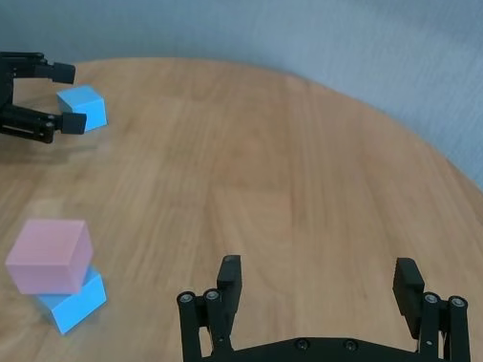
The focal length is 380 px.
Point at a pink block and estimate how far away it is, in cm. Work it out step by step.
Position in the image: (51, 254)
Opposite edges: (49, 220), (49, 293)
Size in the image = 293 − 220 = 73 px
Physical size ≈ 4.0 cm
Distance from the camera = focal length × physical size / size in the image = 380 × 4.0 / 73 = 20.8 cm
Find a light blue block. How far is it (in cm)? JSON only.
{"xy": [68, 309], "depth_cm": 21.4}
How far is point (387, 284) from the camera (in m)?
0.299
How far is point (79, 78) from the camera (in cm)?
42.6
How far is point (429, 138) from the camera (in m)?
0.505
